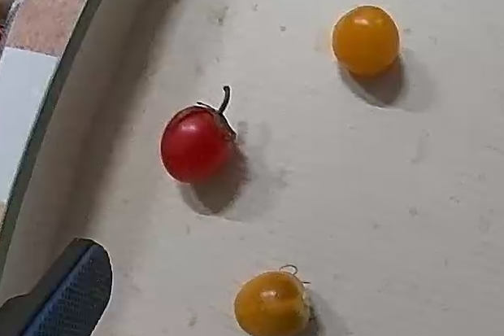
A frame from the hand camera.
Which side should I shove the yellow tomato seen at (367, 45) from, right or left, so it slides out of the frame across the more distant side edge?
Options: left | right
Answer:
right
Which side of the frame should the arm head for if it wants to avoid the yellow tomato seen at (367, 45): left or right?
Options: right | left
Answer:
left
